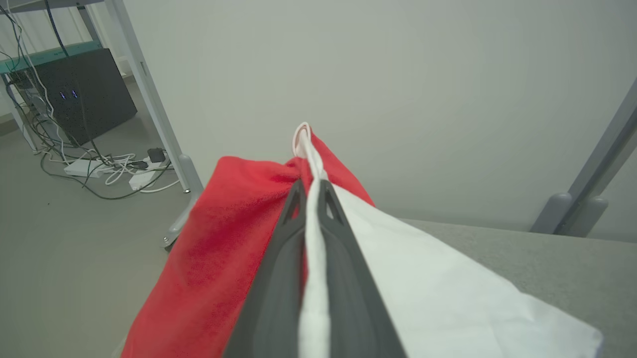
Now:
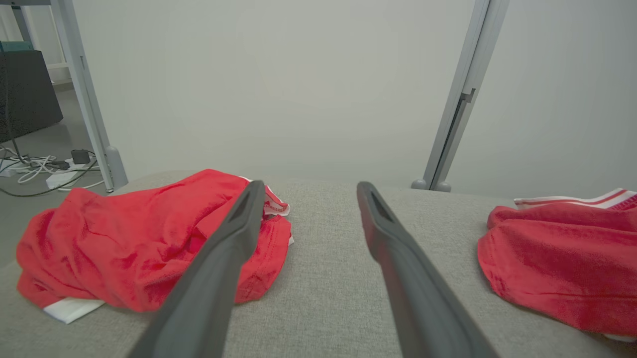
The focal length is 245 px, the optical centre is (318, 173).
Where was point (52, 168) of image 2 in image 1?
[132, 169]
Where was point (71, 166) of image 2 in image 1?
[149, 165]
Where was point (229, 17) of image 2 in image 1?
out of view
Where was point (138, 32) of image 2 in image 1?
[197, 25]
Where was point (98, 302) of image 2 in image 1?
out of view
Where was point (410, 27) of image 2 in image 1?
out of view
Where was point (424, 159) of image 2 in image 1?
[576, 168]
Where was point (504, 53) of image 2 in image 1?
out of view
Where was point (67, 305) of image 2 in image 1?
out of view
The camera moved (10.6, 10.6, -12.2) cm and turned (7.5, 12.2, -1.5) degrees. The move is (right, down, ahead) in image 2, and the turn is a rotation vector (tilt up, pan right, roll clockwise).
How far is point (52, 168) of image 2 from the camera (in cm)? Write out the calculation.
In image 1: (132, 169)
Lens distortion: too large to triangulate
Depth by eye: about 103.6 cm
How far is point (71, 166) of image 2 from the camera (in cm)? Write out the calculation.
In image 1: (149, 165)
Lens distortion: too large to triangulate
Depth by eye: about 106.4 cm
